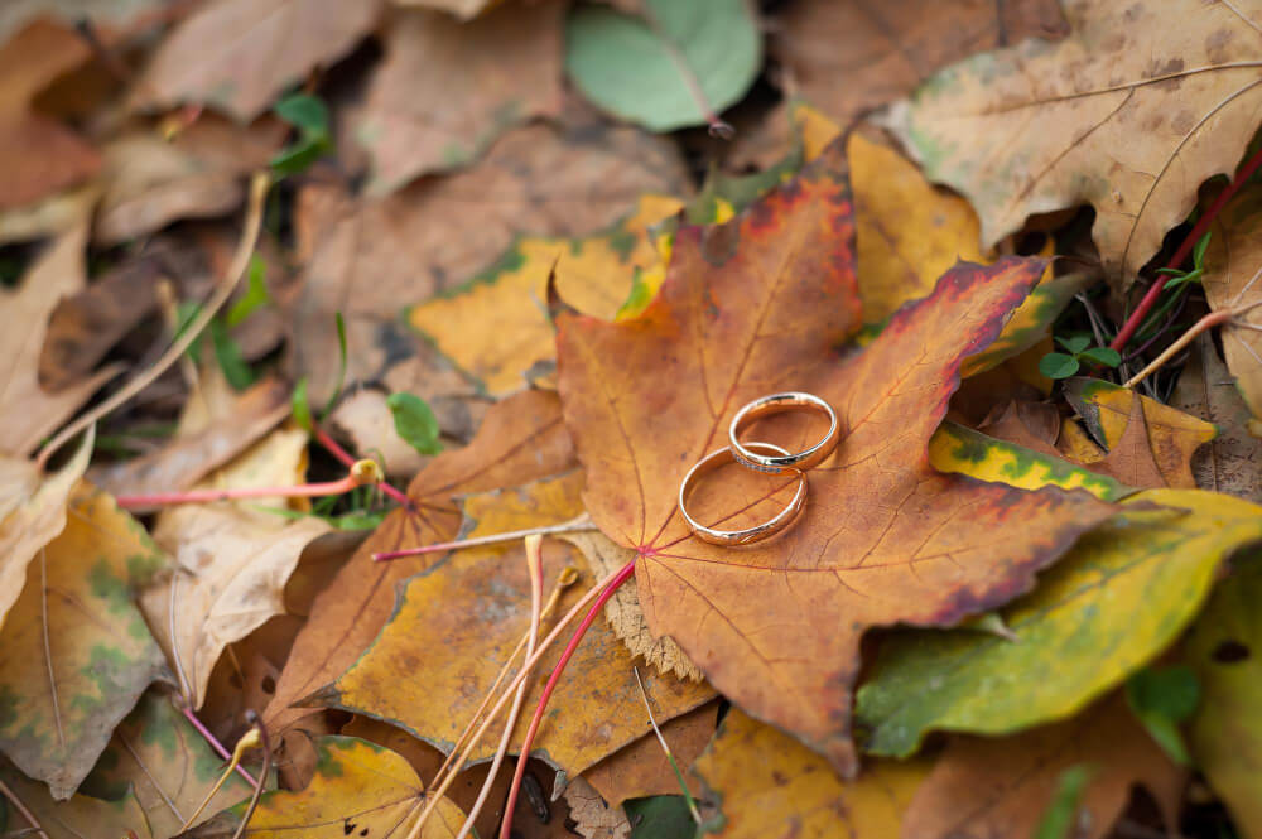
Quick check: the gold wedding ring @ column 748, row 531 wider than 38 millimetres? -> nope
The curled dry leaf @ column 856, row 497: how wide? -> 83 millimetres
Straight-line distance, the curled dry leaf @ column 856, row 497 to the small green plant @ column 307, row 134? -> Straight line: 179 millimetres.
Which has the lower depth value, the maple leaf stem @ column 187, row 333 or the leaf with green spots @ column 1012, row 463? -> The leaf with green spots, I think.
